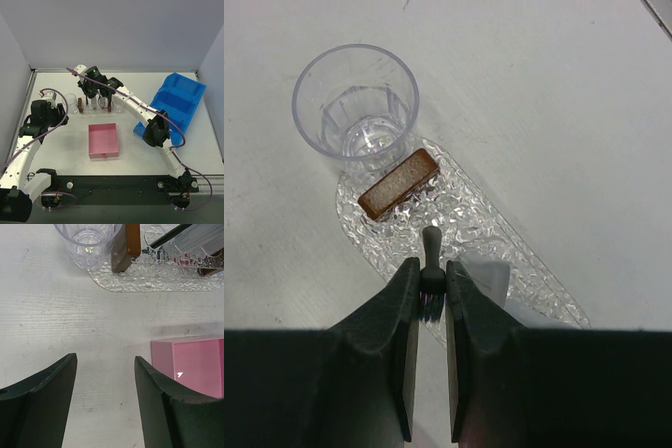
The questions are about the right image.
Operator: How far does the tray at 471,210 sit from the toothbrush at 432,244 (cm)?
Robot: About 19.9 centimetres
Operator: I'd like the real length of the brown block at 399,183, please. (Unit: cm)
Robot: About 5.8 centimetres
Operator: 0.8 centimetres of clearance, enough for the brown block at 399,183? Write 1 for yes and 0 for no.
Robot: 0
